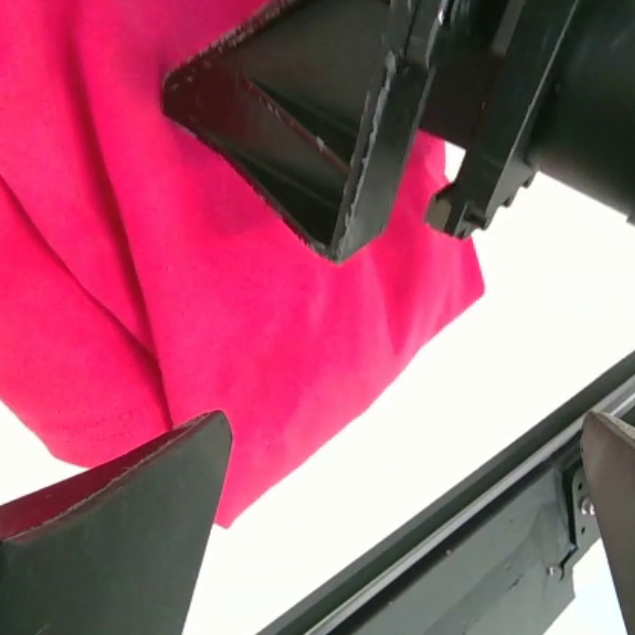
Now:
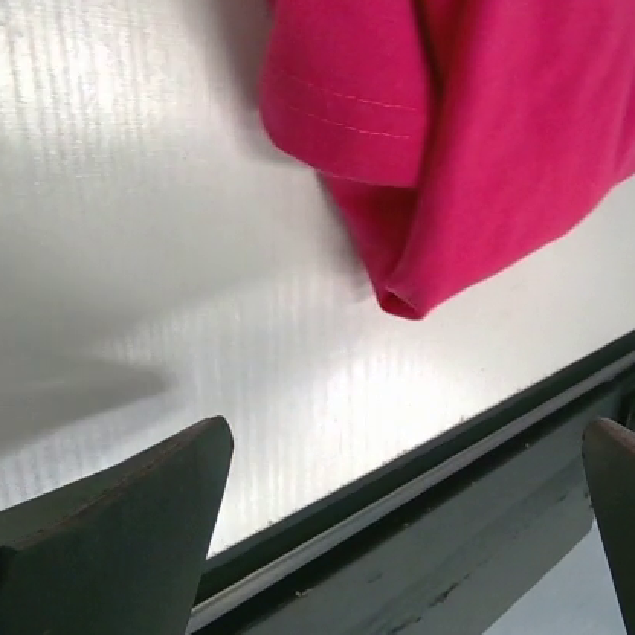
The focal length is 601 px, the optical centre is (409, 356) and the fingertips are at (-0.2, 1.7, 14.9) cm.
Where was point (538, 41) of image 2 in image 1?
[244, 315]
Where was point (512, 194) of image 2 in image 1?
[268, 423]
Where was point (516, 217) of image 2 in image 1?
[284, 434]
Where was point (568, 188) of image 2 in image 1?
[336, 391]
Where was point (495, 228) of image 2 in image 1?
[264, 449]
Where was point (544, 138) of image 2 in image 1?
[283, 373]
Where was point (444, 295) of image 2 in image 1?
[241, 507]
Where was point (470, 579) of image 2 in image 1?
out of view
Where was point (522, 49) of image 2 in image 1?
[227, 330]
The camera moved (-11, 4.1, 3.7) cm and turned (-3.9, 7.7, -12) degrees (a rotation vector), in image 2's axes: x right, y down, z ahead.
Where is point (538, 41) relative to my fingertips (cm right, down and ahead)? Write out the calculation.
In image 1: (244, 315)
Lens distortion: small
Corrected for the turn = (244, 315) rotated by (3.9, -7.7, 12) degrees = (169, 227)
Disparity in x = 169 - 538 = -369 px
Pixels from centre = 169 - 409 = -240 px
Depth = (focal length * move right - pixels from centre * move ahead) / disparity = (601 * (-11) - (-240) * 3.7) / (-369) = (-6611 - (-888)) / (-369) = -5723 / (-369) = 15.5 cm
Right of the camera = (x - centre x) * depth / focal length = (538 - 409) * 15.5 / 601 = 3.3 cm
Down from the camera = (y - centre y) * depth / focal length = (41 - 356) * 15.5 / 601 = -8.1 cm
From the fingertips = (right, down, depth) - fingertips = (3.3, -8.1, 15.5) - (-0.2, 1.7, 14.9) = (3.5, -9.8, 0.6) cm
Between the fingers? no
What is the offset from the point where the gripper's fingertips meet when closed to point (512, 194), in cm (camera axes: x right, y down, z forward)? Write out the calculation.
In image 1: (268, 423)
Lens distortion: small
Corrected for the turn = (268, 423) rotated by (3.9, -7.7, 12) degrees = (174, 343)
Disparity in x = 174 - 512 = -338 px
Pixels from centre = 174 - 409 = -235 px
Depth = (focal length * move right - pixels from centre * move ahead) / disparity = (601 * (-11) - (-235) * 3.7) / (-338) = (-6611 - (-869.5)) / (-338) = -5741.5 / (-338) = 17.0 cm
Right of the camera = (x - centre x) * depth / focal length = (512 - 409) * 17.0 / 601 = 2.9 cm
Down from the camera = (y - centre y) * depth / focal length = (194 - 356) * 17.0 / 601 = -4.6 cm
From the fingertips = (right, down, depth) - fingertips = (2.9, -4.6, 17.0) - (-0.2, 1.7, 14.9) = (3.1, -6.3, 2.1) cm
Between the fingers? no
